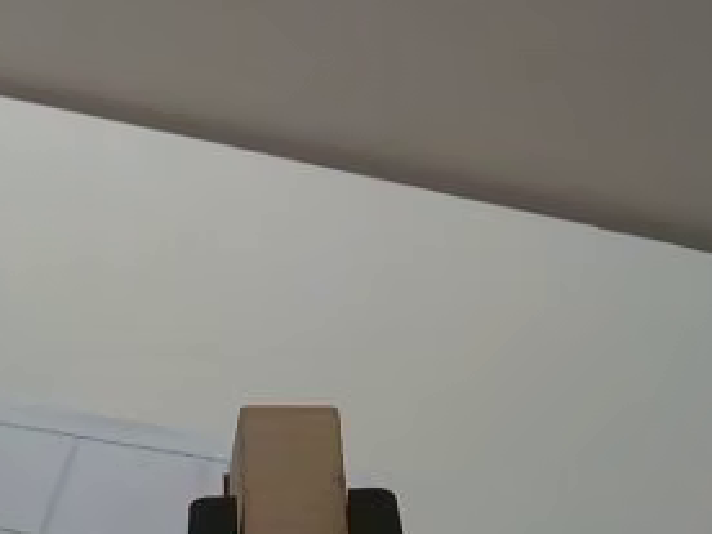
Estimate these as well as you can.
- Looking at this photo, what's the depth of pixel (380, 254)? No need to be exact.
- 343 mm
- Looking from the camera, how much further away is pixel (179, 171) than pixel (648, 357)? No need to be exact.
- 48 mm
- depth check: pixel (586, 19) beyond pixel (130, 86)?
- no
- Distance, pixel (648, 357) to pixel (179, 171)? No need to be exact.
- 171 mm
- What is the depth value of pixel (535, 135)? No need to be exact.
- 345 mm
